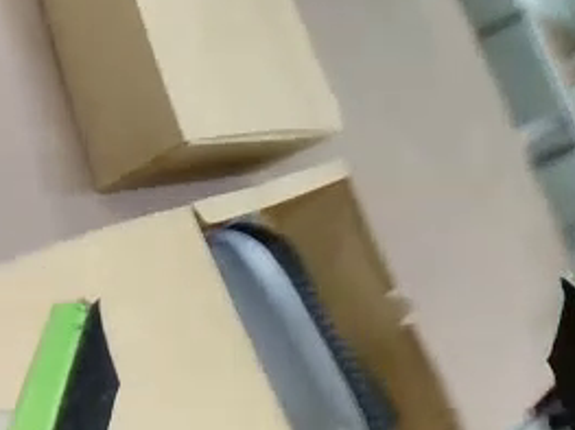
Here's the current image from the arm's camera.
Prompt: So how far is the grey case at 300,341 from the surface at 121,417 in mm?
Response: 175mm

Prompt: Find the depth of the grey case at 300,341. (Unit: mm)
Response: 487mm

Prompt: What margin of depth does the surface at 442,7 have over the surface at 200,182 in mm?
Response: 557mm

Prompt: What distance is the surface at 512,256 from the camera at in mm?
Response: 1005mm

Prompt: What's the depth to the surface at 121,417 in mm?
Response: 331mm

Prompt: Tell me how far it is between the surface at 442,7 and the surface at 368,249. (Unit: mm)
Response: 666mm

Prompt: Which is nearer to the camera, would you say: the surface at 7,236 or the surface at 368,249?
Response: the surface at 7,236

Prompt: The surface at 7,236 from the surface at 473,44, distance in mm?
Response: 921mm

